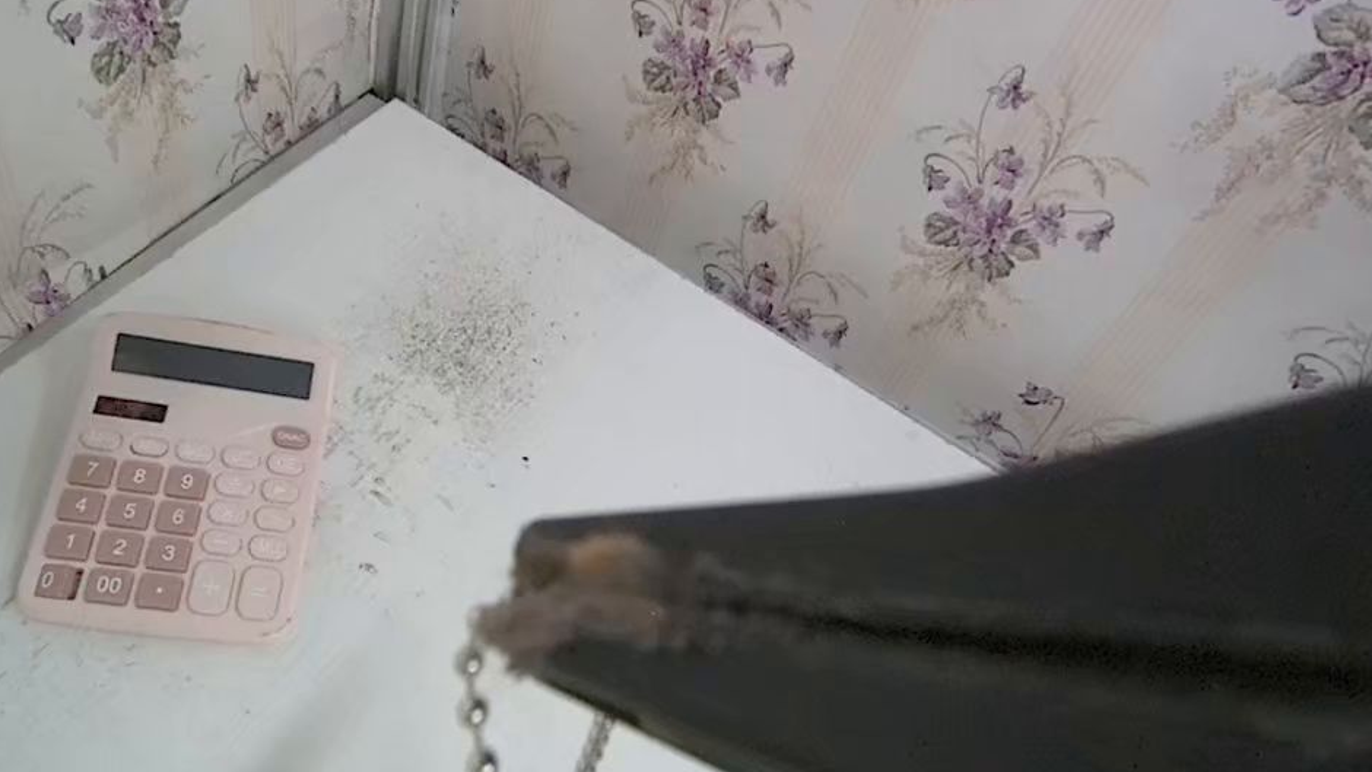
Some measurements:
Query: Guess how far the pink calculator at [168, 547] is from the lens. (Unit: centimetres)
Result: 45
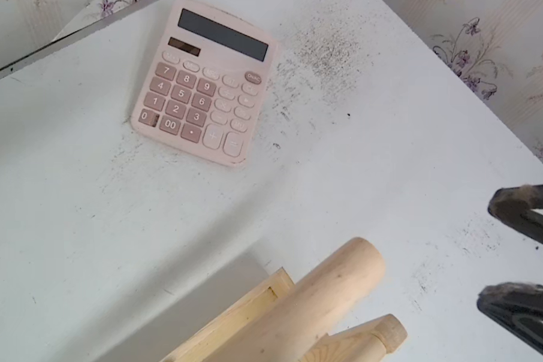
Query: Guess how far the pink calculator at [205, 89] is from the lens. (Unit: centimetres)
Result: 42
